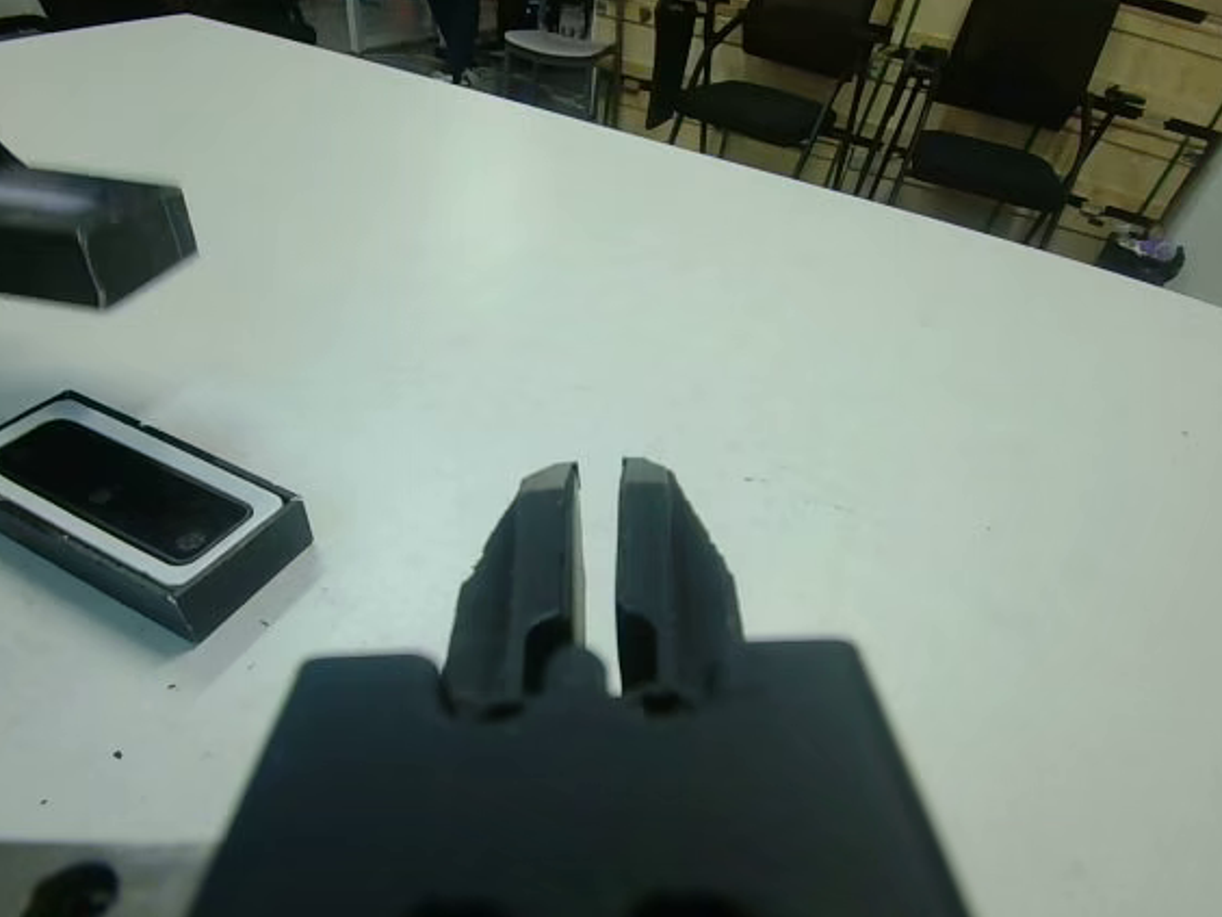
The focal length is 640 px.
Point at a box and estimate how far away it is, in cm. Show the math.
Position in the image: (209, 584)
Opposite edges: (80, 580), (164, 433)
Apparent size = sqrt((164 - 80)^2 + (580 - 433)^2) = 169 px
True size: about 5.3 cm
Depth = focal length * true size / apparent size = 640 * 5.3 / 169 = 20.1 cm
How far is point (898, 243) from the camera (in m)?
0.496
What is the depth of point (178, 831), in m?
0.156
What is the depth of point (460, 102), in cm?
61.6
